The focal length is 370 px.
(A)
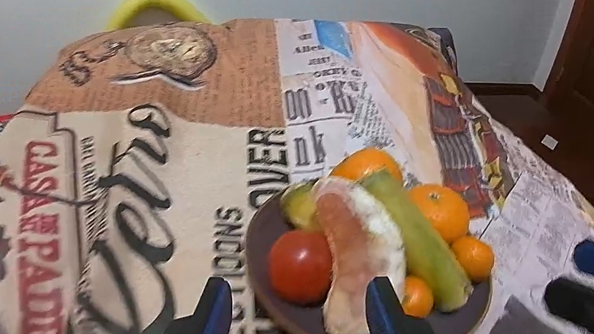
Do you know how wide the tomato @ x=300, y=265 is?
4.1 centimetres.
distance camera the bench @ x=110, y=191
27.9 centimetres.
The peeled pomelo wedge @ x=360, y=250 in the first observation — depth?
21.9 centimetres.
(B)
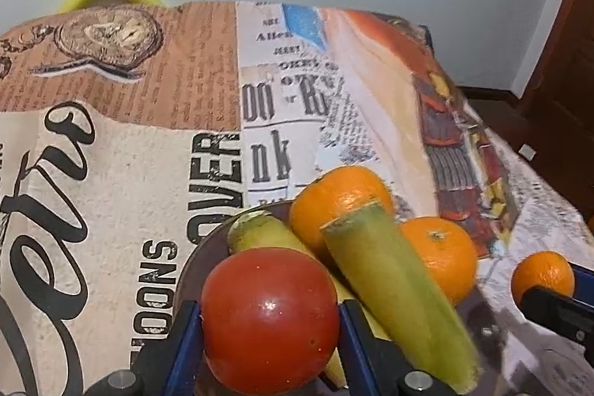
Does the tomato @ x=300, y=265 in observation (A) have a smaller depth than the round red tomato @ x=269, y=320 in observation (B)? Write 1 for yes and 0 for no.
0
